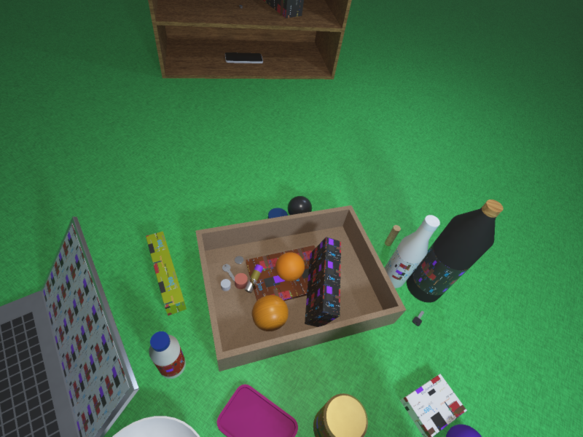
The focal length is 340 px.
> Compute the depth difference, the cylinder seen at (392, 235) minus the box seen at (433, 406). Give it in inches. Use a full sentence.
The extra depth of the cylinder seen at (392, 235) over the box seen at (433, 406) is 9.2 inches.
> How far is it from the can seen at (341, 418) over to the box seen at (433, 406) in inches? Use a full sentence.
Going straight from the can seen at (341, 418) to the box seen at (433, 406) covers 8.7 inches.
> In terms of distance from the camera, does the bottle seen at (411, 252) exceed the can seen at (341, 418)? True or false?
true
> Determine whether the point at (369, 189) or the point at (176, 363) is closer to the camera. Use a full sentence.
Of the point at (369, 189) and the point at (176, 363), the camera is closer to the point at (176, 363).
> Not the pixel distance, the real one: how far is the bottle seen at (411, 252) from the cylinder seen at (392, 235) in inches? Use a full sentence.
Measured point to point, the bottle seen at (411, 252) and the cylinder seen at (392, 235) are 6.1 inches apart.
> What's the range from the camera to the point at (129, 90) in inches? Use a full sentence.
The photo places the point at (129, 90) at a depth of 48.5 inches.
